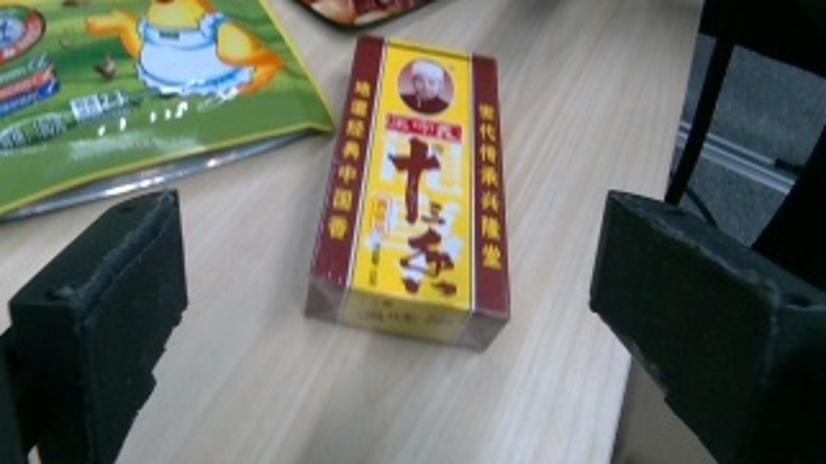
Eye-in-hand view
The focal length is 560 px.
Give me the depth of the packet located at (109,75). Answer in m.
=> 0.199 metres
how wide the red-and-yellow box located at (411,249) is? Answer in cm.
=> 5.7 centimetres
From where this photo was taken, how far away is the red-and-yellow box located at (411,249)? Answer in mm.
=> 168 millimetres
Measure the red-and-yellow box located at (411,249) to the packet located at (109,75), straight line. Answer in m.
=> 0.124 metres
